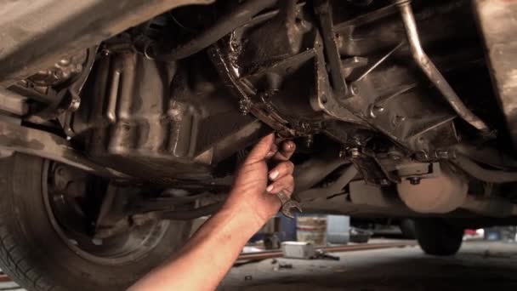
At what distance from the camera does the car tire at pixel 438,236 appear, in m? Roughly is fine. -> approx. 3.2 m
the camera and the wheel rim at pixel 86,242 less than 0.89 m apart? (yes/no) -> no
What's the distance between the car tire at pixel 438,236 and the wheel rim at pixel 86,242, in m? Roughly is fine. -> approx. 2.1 m
